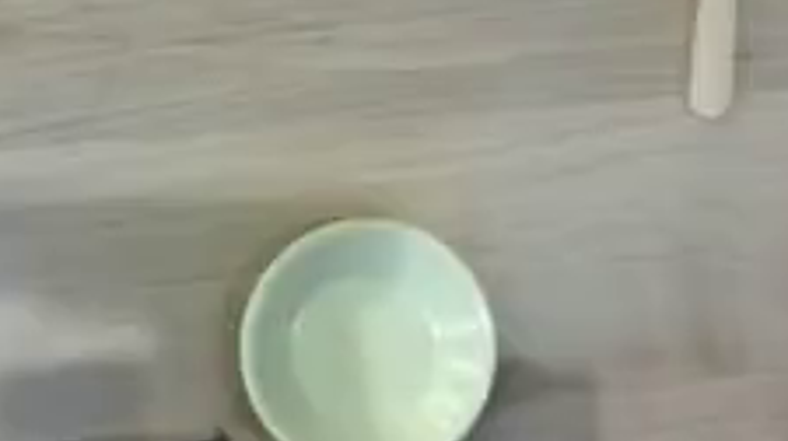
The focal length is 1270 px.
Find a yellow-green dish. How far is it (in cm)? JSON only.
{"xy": [369, 348], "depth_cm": 39.8}
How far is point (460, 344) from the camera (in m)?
0.40
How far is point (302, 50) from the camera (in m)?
0.40
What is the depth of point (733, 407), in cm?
41.8
